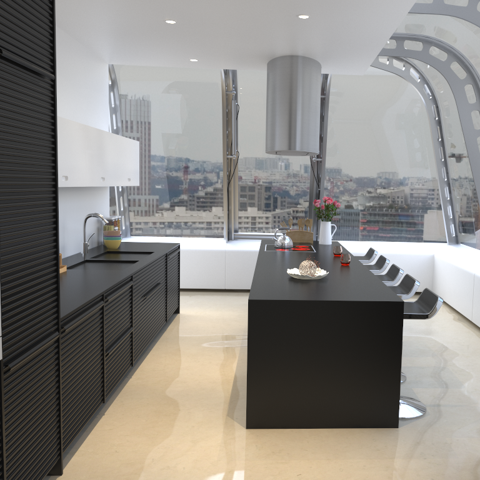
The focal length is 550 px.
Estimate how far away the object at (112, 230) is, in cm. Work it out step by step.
Edge pixels: (111, 216), (112, 249)
Physical size ≈ 37.0 cm
Size in the image = √((112 - 111)² + (249 - 216)²) = 33 px
Depth = focal length · physical size / size in the image = 550 · 37.0 / 33 = 616.7 cm
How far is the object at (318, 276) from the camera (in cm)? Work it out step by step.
Edge pixels: (286, 272), (328, 272)
Physical size ≈ 33.8 cm
Size in the image = 328 - 286 = 42 px
Depth = focal length · physical size / size in the image = 550 · 33.8 / 42 = 442.6 cm
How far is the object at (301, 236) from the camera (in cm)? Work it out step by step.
Edge pixels: (286, 235), (313, 236)
Physical size ≈ 34.6 cm
Size in the image = √((313 - 286)² + (236 - 235)²) = 27 px
Depth = focal length · physical size / size in the image = 550 · 34.6 / 27 = 704.8 cm
